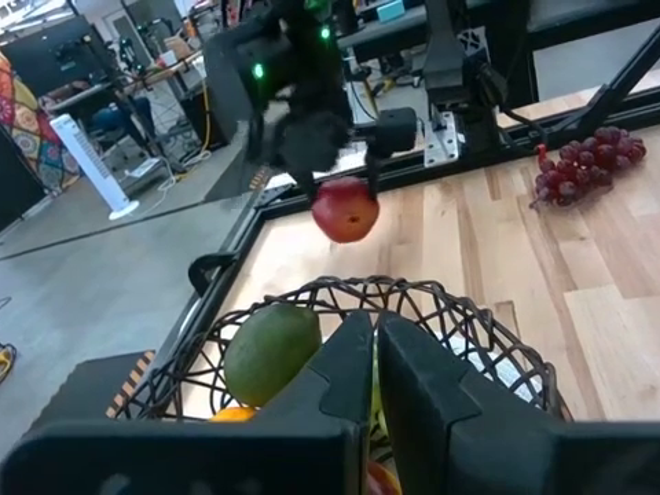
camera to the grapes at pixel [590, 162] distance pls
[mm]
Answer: approximately 494 mm
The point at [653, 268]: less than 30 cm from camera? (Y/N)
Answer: N
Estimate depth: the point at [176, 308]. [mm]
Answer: approximately 2388 mm
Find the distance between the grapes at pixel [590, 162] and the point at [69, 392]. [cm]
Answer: approximately 232.9 cm
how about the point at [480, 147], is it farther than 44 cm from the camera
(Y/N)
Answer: Y
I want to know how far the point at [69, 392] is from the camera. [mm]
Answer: approximately 2082 mm
